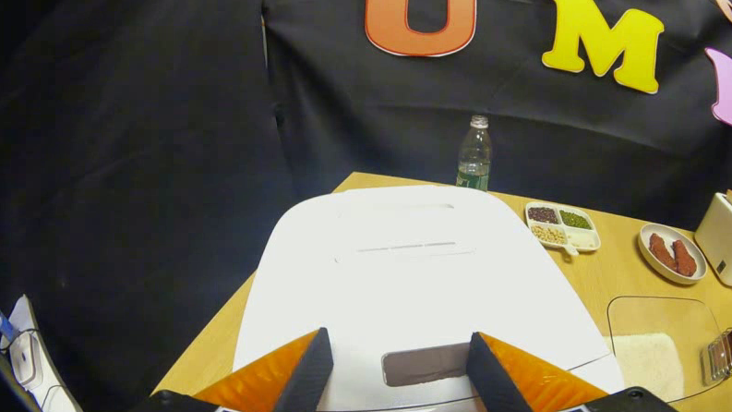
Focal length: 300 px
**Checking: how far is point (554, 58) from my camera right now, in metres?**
0.49 metres.

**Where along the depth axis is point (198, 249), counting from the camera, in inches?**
26 inches.

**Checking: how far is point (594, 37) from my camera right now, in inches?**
16 inches.

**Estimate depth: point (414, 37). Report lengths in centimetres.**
58 centimetres.

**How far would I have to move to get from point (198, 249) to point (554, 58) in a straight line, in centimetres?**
100 centimetres.

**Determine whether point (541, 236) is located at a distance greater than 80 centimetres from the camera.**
No.

